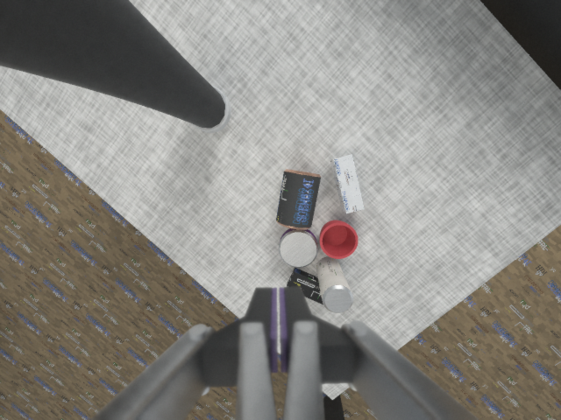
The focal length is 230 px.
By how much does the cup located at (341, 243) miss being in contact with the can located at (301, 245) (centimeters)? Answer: 0.6 centimetres
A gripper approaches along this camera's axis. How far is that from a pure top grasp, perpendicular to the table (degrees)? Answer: 11°
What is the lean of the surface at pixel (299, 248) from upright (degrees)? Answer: 90°
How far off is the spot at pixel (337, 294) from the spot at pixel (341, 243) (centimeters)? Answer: 14.0 centimetres
